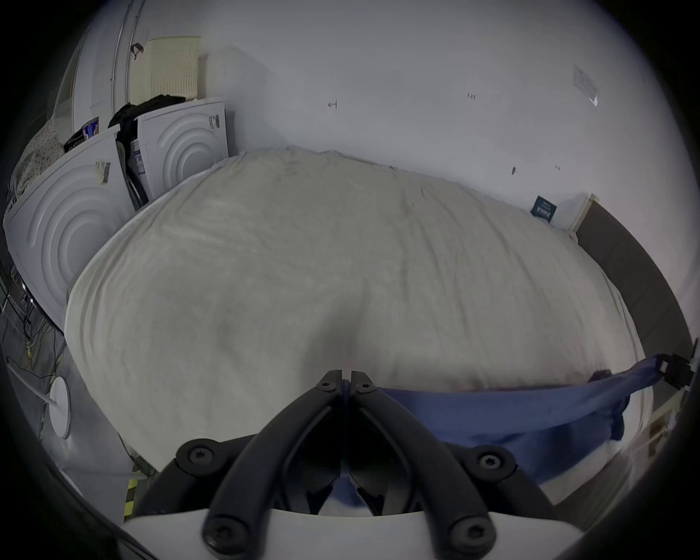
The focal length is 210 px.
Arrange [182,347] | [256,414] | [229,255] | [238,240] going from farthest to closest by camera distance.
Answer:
[238,240] → [229,255] → [182,347] → [256,414]

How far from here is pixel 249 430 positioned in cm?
15.8

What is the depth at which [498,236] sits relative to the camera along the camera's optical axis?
49.9 centimetres

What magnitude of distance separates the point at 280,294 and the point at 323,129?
3.332ft

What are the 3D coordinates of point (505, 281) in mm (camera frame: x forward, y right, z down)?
(356, 324, 0)

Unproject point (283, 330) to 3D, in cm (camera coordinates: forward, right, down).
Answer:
(24.3, -8.2, 6.1)

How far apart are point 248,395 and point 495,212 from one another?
91.4 cm

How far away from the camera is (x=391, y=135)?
2.777 ft

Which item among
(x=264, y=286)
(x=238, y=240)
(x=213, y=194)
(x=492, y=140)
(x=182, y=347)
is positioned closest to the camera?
(x=182, y=347)

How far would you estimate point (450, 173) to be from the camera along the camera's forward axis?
900 mm

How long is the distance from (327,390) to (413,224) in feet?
1.43

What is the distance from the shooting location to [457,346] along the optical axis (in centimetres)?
24.9

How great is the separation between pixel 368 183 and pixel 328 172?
149 millimetres

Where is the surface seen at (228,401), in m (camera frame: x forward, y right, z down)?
(0.173, -0.130, 0.129)

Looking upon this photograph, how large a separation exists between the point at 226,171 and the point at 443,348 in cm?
84.9

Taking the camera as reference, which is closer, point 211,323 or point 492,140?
point 211,323

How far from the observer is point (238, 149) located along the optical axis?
1.03m

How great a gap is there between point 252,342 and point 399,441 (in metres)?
0.22

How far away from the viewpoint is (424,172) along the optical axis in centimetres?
93.8

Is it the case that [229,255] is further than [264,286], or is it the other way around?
[229,255]

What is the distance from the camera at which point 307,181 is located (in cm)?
57.1

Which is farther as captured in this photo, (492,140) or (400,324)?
(492,140)

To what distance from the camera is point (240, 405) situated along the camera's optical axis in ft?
0.57
